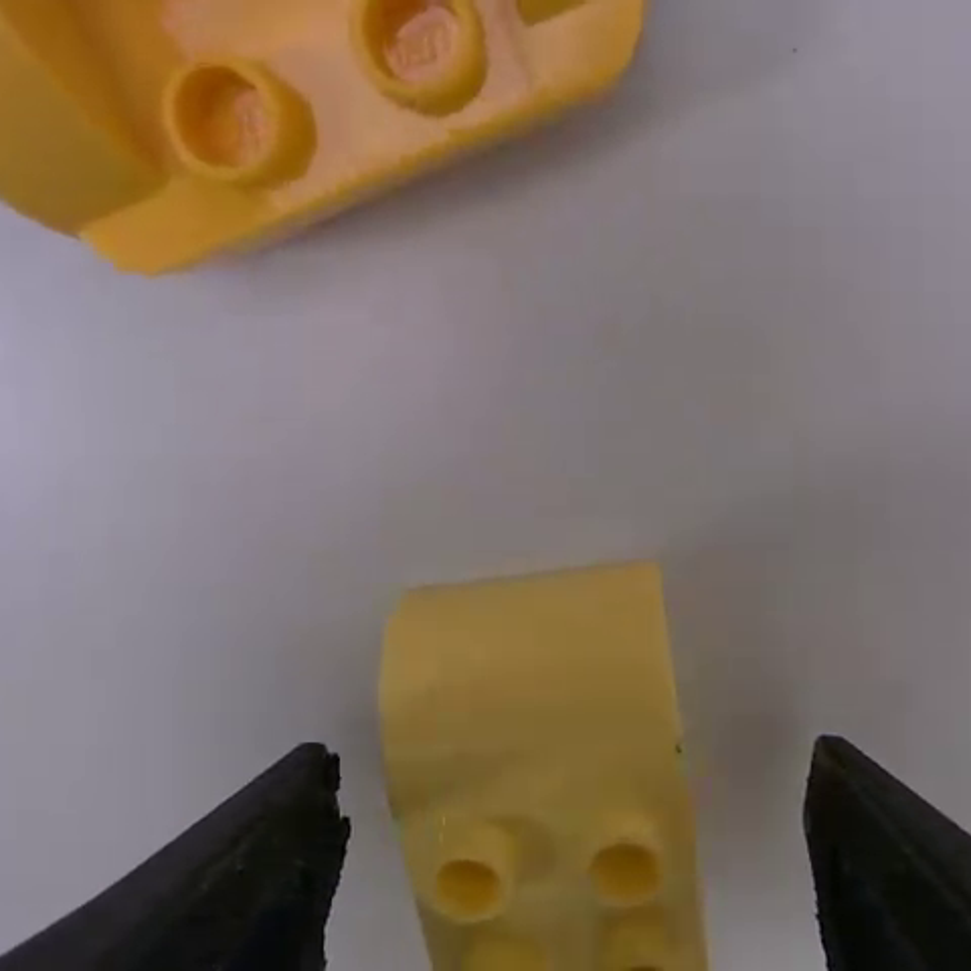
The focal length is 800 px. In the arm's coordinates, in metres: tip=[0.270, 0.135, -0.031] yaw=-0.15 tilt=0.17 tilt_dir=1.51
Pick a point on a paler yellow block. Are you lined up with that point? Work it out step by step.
Paler yellow block: pixel (541, 804)
Where the gripper would land: (574, 785)
Offset right in the picture ≈ -0.004 m
Offset up in the picture ≈ 0.011 m, after correcting for the viewing angle (in raw pixels, the point is below the landing spot)
Picture right, in the arm's axes = (cos(yaw), sin(yaw)) = (cos(-0.15), sin(-0.15)) = (0.989, -0.149)
Picture up, in the arm's axes = (-sin(yaw), cos(yaw)) = (0.149, 0.989)
Move = offset right * picture right + offset up * picture up = -0.004 * (0.989, -0.149) + 0.011 * (0.149, 0.989) = (-0.002, 0.011) m
Goal = tip + move = (0.270, 0.135) + (-0.002, 0.011) = (0.268, 0.146) m
Length of the move = sqrt((-0.002)^2 + 0.011^2) = 0.011 m
Lined up (within 0.02 m)? 0.011 < 0.02, so yes
